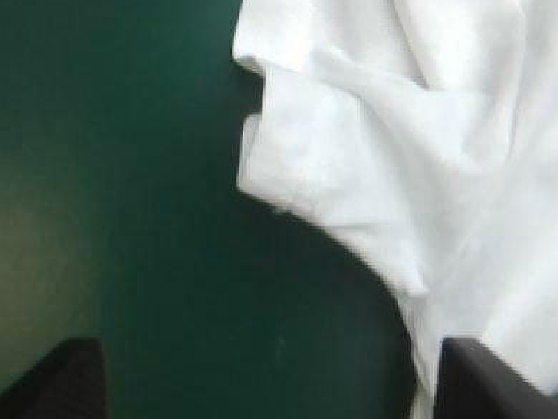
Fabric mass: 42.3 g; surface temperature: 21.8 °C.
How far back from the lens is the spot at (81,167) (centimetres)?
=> 23.8 centimetres
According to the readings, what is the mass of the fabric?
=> The mass of the fabric is 42.3 g.
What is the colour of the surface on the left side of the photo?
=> The surface is dark green.
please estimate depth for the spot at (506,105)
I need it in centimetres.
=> 23.4 centimetres
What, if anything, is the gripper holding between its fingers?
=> Nothing between its fingers
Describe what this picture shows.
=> A crumpled piece of white fabric lies on the right side of a smooth dark green surface, with two dark gripper fingertips visible at the bottom edge.
